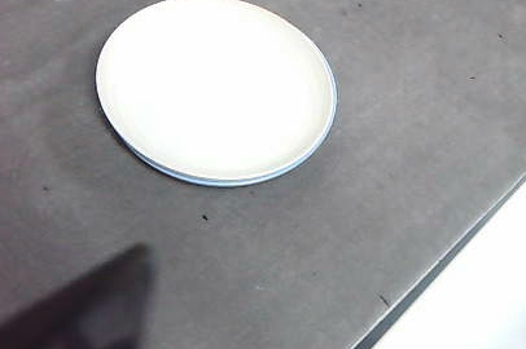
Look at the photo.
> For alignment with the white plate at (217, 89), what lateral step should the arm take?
left: 12.4 cm
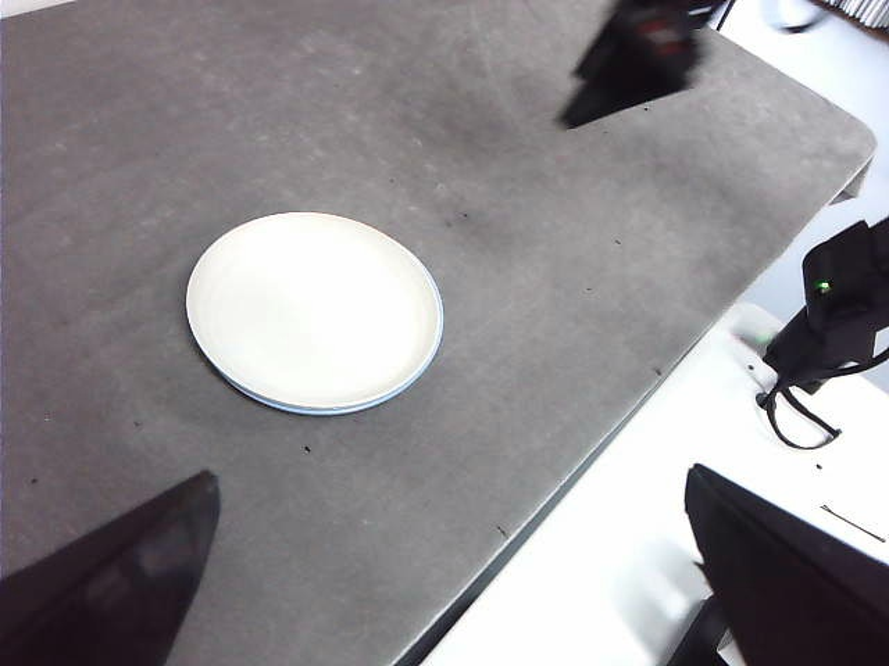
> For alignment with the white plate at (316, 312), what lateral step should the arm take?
left: 12.0 cm
